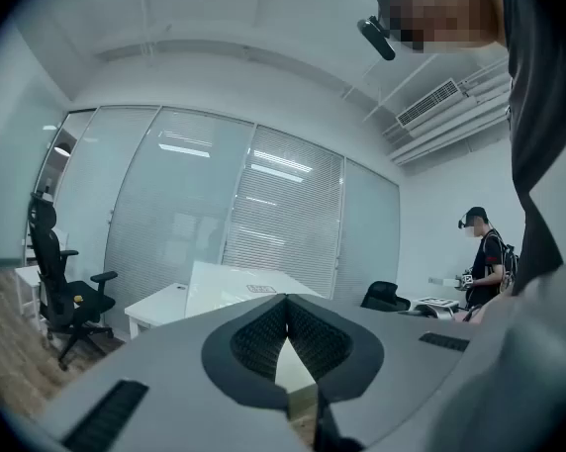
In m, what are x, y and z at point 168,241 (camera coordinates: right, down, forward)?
(-0.885, 0.126, 0.992)

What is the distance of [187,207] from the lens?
3.501 ft

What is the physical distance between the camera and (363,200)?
5.211ft

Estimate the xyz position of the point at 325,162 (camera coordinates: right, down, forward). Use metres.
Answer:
(0.456, -0.688, 1.510)

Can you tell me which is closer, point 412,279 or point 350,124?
point 412,279

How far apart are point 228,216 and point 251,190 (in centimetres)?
30.0

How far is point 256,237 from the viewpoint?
1213mm

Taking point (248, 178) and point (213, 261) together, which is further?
point (248, 178)

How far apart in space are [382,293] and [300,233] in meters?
0.911

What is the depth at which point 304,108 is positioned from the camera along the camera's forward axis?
1525 millimetres

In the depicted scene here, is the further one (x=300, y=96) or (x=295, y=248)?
(x=300, y=96)

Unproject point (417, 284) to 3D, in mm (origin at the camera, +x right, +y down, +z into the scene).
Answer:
(1628, 719, 1387)

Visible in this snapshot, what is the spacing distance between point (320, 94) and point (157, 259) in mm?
2661

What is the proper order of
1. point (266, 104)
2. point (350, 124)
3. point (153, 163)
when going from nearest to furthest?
point (153, 163)
point (266, 104)
point (350, 124)

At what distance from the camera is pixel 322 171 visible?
4.861ft

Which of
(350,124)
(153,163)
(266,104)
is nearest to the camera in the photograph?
(153,163)

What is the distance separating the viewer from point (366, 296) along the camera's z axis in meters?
1.272

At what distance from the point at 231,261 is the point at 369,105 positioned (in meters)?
2.885

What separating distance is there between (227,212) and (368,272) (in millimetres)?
1571

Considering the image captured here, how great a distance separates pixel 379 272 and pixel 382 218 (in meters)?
0.664

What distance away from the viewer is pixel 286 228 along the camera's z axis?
1.293m

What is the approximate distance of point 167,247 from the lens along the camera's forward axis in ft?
3.232

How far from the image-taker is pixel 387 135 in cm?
190.1
